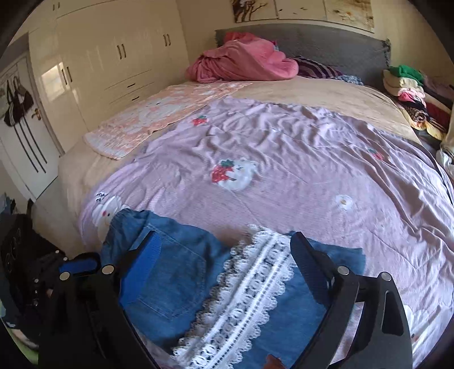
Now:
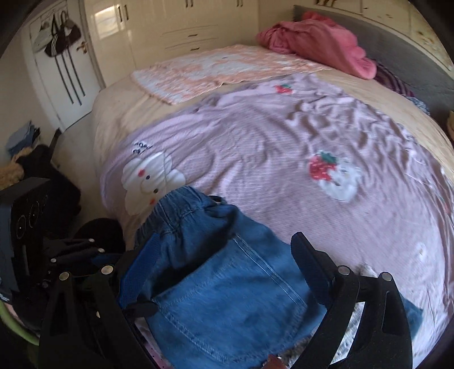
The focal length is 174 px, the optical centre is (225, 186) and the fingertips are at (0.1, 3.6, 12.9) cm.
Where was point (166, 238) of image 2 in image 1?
[116, 238]
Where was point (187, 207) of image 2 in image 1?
[124, 217]
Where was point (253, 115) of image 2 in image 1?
[171, 152]
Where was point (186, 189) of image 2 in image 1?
[124, 209]
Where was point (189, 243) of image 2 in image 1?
[128, 236]
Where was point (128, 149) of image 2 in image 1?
[93, 199]
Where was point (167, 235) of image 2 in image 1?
[116, 236]
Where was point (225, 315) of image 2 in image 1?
[157, 278]
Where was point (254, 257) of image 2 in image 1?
[170, 240]
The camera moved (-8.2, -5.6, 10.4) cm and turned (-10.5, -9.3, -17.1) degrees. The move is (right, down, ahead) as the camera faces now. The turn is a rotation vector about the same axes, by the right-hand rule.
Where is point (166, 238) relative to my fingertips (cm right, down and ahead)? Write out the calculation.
In image 1: (116, 238)
Lens distortion: significant, but it mostly cancels in the depth
Corrected for the turn = (116, 238) rotated by (10.5, 9.3, 17.1) degrees = (149, 176)
Shift in y = 176 - 238 = -62 px
Pixels from centre = 176 - 186 = -10 px
Depth = (focal length · move down - pixels from centre · move ahead) / shift = (174 · (-5.6) - (-10) · 10.4) / (-62) = (-974.4 - (-104)) / (-62) = -870.4 / (-62) = 14.0 cm
Right of the camera ≈ -5.1 cm
Down from the camera ≈ 4.5 cm
Offset = (right, down, depth) - fingertips = (-5.1, 4.5, 14.0) - (0.1, 3.6, 12.9) = (-5.2, 0.9, 1.1) cm
Between the fingers? no
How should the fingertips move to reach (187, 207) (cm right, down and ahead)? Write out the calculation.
In image 1: (124, 217)
Lens distortion: significant, but it mostly cancels in the depth
Corrected for the turn = (124, 217) rotated by (10.5, 9.3, 17.1) degrees = (159, 159)
Shift in y = 159 - 207 = -48 px
Pixels from centre = 159 - 186 = -27 px
Depth = (focal length · move down - pixels from centre · move ahead) / shift = (174 · (-5.6) - (-27) · 10.4) / (-48) = (-974.4 - (-280.8)) / (-48) = -693.6 / (-48) = 14.5 cm
Right of the camera = (x - centre x) · depth / focal length = (187 - 225) · 14.5 / 174 = -3.2 cm
Down from the camera = (y - centre y) · depth / focal length = (207 - 186) · 14.5 / 174 = 1.8 cm
Offset = (right, down, depth) - fingertips = (-3.2, 1.8, 14.5) - (0.1, 3.6, 12.9) = (-3.3, -1.8, 1.6) cm
Between the fingers? no
